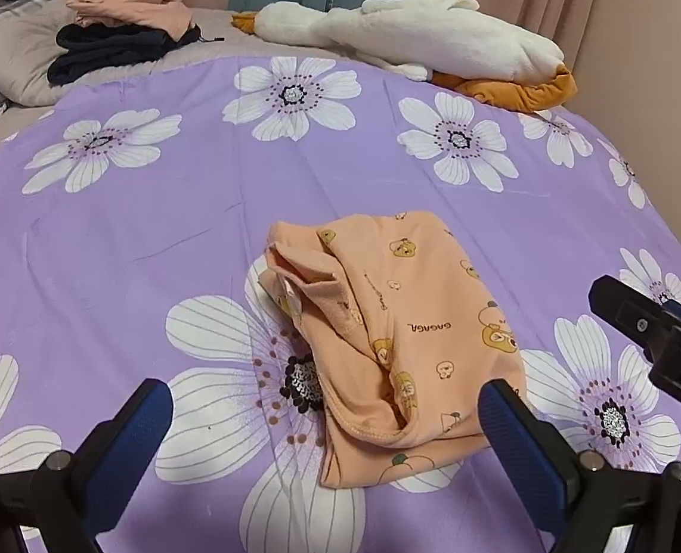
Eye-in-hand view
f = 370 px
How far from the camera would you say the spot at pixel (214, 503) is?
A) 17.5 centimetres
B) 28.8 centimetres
A)
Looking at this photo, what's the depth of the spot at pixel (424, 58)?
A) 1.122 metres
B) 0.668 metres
B)
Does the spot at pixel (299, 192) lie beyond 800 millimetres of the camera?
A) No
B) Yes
A)
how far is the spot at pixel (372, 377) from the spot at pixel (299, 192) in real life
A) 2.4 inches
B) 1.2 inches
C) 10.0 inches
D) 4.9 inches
C)
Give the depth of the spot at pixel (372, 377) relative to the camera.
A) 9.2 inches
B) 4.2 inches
A)
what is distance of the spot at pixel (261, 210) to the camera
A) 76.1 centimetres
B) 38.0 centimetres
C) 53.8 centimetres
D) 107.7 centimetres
B)
